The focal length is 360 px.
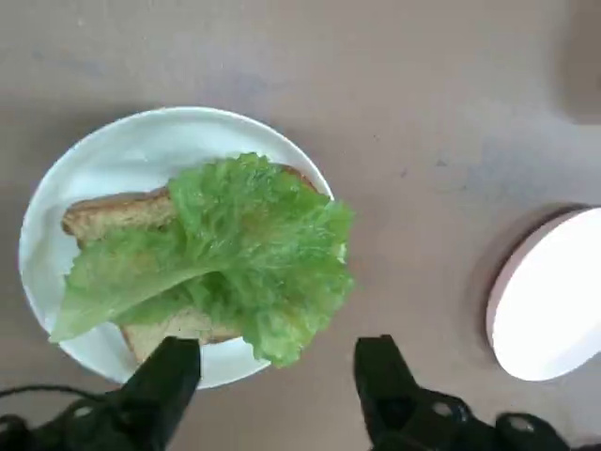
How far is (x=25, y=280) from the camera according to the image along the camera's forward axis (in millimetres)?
192

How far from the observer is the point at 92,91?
19.2 centimetres

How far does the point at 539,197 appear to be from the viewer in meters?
0.31

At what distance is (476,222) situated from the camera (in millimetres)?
299

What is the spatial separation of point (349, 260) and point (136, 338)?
15.3 cm

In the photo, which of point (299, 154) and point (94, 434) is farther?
point (299, 154)

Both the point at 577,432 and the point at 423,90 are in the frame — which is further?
the point at 577,432

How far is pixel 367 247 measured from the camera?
275 mm

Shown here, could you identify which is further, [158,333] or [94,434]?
[158,333]

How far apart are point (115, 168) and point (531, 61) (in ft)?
0.96

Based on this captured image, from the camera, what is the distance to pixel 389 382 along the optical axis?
10.4cm

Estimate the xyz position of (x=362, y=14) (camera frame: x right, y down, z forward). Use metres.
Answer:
(0.036, -0.131, 0.219)

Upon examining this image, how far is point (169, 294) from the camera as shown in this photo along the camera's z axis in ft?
0.68

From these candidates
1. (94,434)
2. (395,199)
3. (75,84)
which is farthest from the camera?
(395,199)

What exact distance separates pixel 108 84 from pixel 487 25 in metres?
0.24

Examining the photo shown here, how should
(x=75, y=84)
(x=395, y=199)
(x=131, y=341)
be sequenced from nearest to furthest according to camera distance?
1. (x=75, y=84)
2. (x=131, y=341)
3. (x=395, y=199)

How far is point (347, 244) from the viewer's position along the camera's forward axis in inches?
10.61

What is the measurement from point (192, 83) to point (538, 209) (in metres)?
0.30

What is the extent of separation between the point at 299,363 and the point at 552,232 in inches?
9.46

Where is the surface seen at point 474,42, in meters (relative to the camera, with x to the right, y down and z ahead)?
(0.117, -0.128, 0.246)

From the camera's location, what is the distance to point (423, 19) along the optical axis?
0.23 meters

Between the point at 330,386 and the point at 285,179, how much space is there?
194 mm

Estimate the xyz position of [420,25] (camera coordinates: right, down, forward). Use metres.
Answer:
(0.075, -0.131, 0.231)
